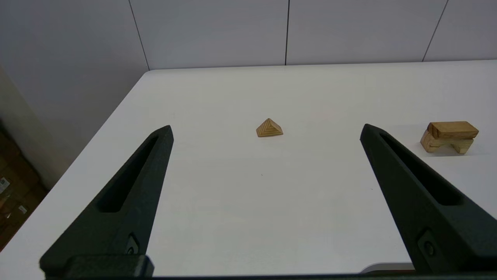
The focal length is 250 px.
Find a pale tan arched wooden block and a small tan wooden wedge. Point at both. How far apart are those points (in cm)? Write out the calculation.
Pale tan arched wooden block: at (441, 142), depth ≈ 40.2 cm
Small tan wooden wedge: at (269, 128), depth ≈ 46.3 cm
Offset in the image plane ≈ 27.6 cm
Depth offset = 46.3 − 40.2 = 6.1 cm
Total distance = √(offset in the image plane² + depth offset²) = √(27.6² + 6.1²) = 28.3 cm
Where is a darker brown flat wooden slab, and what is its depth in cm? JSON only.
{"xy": [453, 130], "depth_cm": 39.2}
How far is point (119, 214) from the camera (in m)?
0.07
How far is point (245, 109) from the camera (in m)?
0.54
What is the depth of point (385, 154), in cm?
10.4
